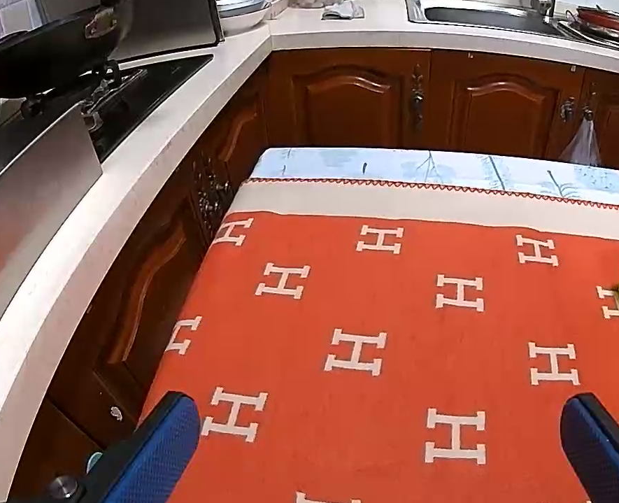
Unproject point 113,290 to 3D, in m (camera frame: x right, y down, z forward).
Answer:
(-0.208, 0.038, 0.420)

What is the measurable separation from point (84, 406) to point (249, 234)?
0.863ft

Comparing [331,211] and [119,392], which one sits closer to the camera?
[119,392]

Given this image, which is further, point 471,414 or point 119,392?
point 119,392

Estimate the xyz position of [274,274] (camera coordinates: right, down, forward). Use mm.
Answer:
(-36, 23, 441)

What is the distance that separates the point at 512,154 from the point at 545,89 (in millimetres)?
190

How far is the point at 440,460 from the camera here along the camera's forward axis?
27.7 centimetres

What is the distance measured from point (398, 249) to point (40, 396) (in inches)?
14.72

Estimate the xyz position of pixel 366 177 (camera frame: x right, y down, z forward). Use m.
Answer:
(0.075, -0.100, 0.567)

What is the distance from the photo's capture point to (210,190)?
0.670m

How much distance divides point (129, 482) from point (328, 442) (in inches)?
9.90

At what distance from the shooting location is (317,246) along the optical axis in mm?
468

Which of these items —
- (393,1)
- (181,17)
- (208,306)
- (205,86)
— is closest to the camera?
(208,306)

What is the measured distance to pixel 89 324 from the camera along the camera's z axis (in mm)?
374

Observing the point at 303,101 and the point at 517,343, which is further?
the point at 303,101

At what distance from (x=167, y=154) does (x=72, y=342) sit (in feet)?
0.816

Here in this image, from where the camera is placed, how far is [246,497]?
0.274 meters

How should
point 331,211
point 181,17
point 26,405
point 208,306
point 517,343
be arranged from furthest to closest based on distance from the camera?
point 181,17 → point 331,211 → point 208,306 → point 517,343 → point 26,405

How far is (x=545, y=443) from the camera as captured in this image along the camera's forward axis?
270 millimetres

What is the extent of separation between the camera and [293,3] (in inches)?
44.19

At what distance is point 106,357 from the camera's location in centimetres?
40.5

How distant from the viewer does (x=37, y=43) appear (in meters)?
0.494

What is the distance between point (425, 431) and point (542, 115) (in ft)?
2.862
